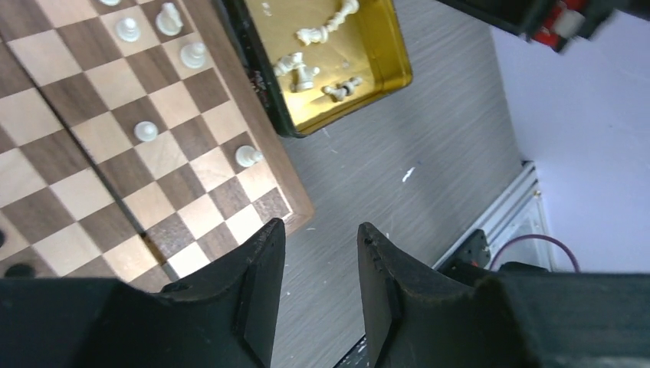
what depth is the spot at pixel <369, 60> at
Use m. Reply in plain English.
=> The spot at pixel <369, 60> has a depth from the camera of 0.408 metres.
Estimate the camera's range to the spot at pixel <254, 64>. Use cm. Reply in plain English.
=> Seen from the camera, the spot at pixel <254, 64> lies at a depth of 30.2 centimetres.
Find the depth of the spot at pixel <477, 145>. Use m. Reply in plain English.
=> The distance between the lens and the spot at pixel <477, 145> is 0.554 metres.
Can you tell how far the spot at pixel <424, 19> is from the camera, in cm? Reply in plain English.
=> The range from the camera to the spot at pixel <424, 19> is 46.1 centimetres.
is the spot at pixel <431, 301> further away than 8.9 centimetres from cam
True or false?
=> false
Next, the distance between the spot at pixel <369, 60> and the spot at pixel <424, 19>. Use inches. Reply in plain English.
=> Taking depth into account, the spot at pixel <369, 60> and the spot at pixel <424, 19> are 5.0 inches apart.
